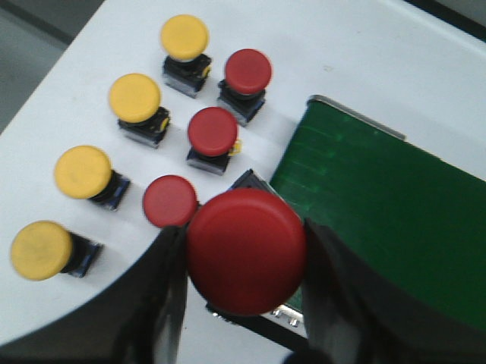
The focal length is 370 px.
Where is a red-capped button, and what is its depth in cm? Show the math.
Pixel: (169, 197)
Edges: (142, 202), (196, 198)
Apparent size = √((196 - 142)² + (202 - 198)²) = 54 px
Real size ≈ 3.7 cm
Distance from the camera = focal length × real size / apparent size = 370 × 3.7 / 54 = 25.4 cm
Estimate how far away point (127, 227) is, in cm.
32.6
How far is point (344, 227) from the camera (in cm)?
27.4
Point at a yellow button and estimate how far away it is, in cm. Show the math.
Pixel: (41, 250)
Edges: (21, 230), (61, 270)
Apparent size = √((61 - 21)² + (270 - 230)²) = 57 px
Real size ≈ 3.7 cm
Distance from the camera = focal length × real size / apparent size = 370 × 3.7 / 57 = 24.0 cm
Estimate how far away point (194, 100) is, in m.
0.360
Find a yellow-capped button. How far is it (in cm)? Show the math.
Pixel: (184, 34)
Edges: (165, 49), (204, 24)
Apparent size = √((204 - 165)² + (49 - 24)²) = 46 px
Real size ≈ 3.7 cm
Distance from the camera = focal length × real size / apparent size = 370 × 3.7 / 46 = 29.8 cm
